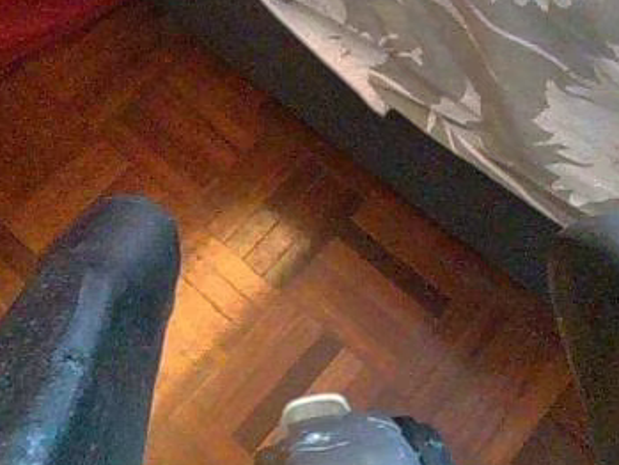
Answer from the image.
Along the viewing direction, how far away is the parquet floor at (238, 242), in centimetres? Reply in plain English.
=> The range from the camera to the parquet floor at (238, 242) is 69.0 cm.
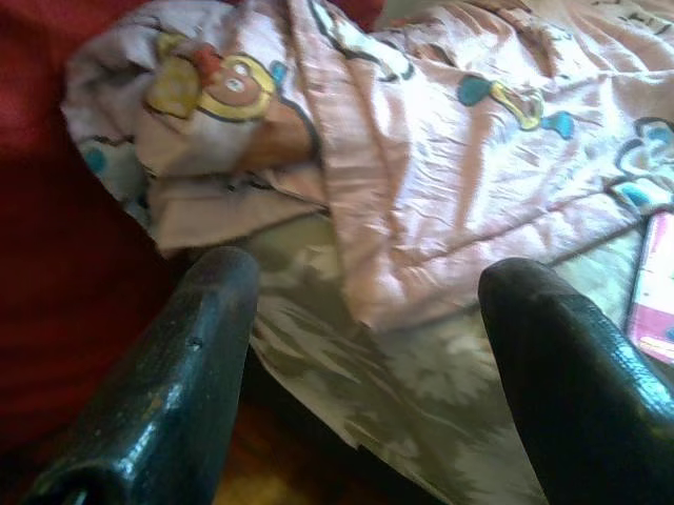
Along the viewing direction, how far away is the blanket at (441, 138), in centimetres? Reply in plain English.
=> The range from the camera to the blanket at (441, 138) is 44.2 cm.
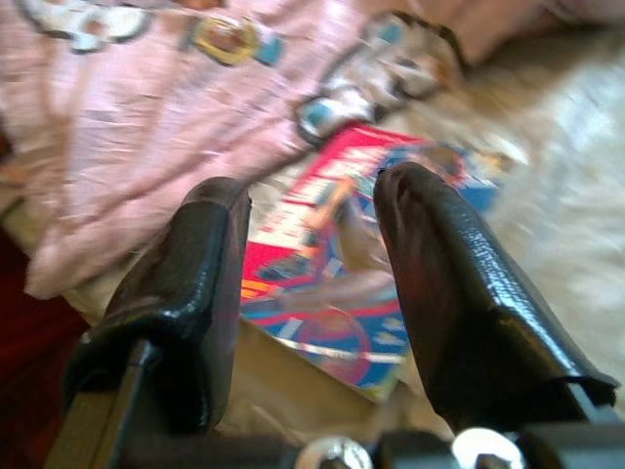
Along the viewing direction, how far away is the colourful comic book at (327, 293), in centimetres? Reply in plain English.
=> The range from the camera to the colourful comic book at (327, 293) is 27.6 cm.
